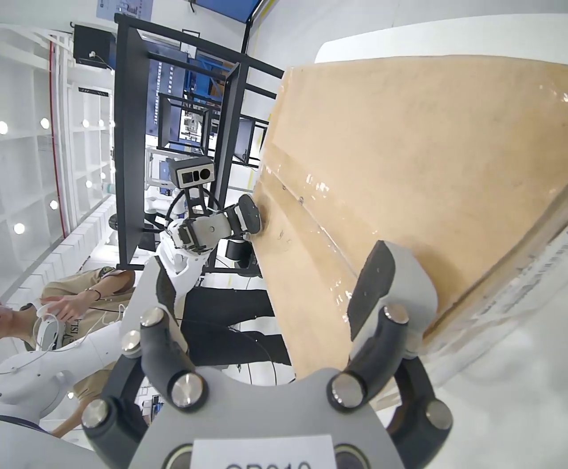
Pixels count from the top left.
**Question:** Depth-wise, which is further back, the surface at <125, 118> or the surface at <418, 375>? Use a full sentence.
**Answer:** Checking the surface at <125, 118> against the surface at <418, 375>, the farther from the camera turns out to be the surface at <125, 118>.

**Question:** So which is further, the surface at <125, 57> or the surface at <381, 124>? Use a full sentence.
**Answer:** In this photo, of the surface at <125, 57> and the surface at <381, 124>, the more distant one is the surface at <125, 57>.

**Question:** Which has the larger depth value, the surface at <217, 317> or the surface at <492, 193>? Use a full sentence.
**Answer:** Between the surface at <217, 317> and the surface at <492, 193>, the object deeper in the scene is the surface at <217, 317>.

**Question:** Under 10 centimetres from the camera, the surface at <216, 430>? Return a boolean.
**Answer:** true

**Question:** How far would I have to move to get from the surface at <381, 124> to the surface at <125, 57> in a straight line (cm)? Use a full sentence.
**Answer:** A string stretched from the surface at <381, 124> to the surface at <125, 57> would measure 78.4 centimetres.

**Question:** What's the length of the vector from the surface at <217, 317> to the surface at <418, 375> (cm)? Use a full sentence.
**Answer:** Taking depth into account, the surface at <217, 317> and the surface at <418, 375> are 89.1 centimetres apart.

